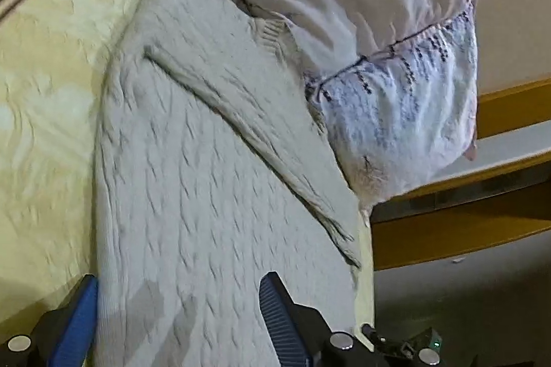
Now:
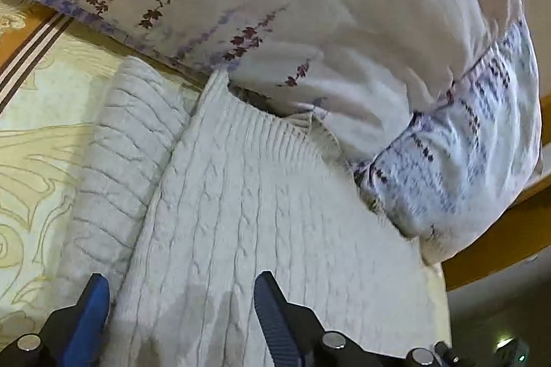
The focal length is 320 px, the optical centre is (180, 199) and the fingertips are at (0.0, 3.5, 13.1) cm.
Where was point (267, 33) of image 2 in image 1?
out of view
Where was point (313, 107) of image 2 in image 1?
[285, 17]
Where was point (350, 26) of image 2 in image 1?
out of view
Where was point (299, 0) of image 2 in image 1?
out of view
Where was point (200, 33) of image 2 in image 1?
out of view
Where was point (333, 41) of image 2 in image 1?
out of view
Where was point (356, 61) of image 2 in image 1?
out of view
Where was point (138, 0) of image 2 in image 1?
out of view
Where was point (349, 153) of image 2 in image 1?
[305, 63]
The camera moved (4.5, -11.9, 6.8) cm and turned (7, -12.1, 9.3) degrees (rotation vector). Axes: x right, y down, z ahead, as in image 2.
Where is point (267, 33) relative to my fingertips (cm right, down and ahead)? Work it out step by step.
Match in image 1: out of view, so can't triangulate
Depth: about 19.1 cm
Right of the camera: about 5.9 cm
Down from the camera: about -11.3 cm
From the fingertips = (right, down, depth) - fingertips = (5.9, -11.3, 19.1) - (0.0, 3.5, 13.1) = (5.9, -14.8, 6.0) cm
Is that point where the fingertips would close? no
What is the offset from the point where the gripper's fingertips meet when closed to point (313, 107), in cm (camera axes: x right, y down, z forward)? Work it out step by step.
Match in image 1: (285, 17)
Lens distortion: too large to triangulate
Depth: about 24.2 cm
Right of the camera: about 11.0 cm
Down from the camera: about -7.7 cm
From the fingertips = (right, down, depth) - fingertips = (11.0, -7.7, 24.2) - (0.0, 3.5, 13.1) = (11.0, -11.2, 11.1) cm
Is that point where the fingertips would close? no
